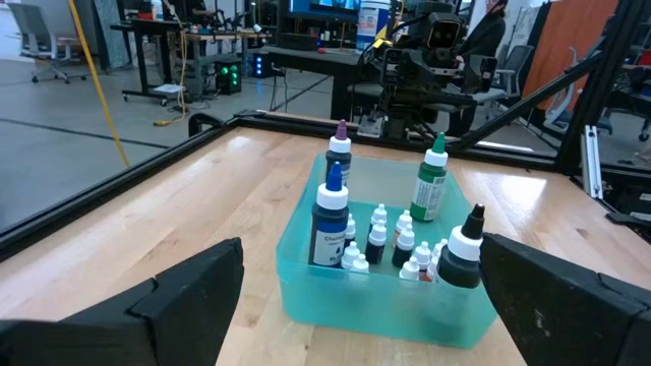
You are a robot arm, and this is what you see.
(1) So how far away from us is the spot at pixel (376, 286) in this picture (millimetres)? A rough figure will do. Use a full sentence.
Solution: The distance between the lens and the spot at pixel (376, 286) is 247 mm.
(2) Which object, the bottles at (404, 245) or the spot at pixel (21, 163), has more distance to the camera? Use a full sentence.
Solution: Given the bottles at (404, 245) and the spot at pixel (21, 163), the farther one from the lens is the spot at pixel (21, 163).
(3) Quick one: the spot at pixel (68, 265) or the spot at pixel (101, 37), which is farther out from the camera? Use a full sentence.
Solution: For the spot at pixel (101, 37) versus the spot at pixel (68, 265), the deeper object is the spot at pixel (101, 37).
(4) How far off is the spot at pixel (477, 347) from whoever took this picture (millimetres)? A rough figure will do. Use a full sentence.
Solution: The camera sees the spot at pixel (477, 347) at a depth of 270 mm.
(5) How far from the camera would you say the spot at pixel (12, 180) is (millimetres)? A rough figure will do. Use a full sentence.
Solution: The spot at pixel (12, 180) sits 1929 mm from the camera.
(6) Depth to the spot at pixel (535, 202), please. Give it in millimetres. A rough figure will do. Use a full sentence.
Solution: The z-distance from the camera to the spot at pixel (535, 202) is 536 mm.
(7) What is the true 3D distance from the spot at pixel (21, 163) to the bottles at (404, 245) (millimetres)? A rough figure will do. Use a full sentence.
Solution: The segment joining the spot at pixel (21, 163) and the bottles at (404, 245) has a length of 2753 mm.
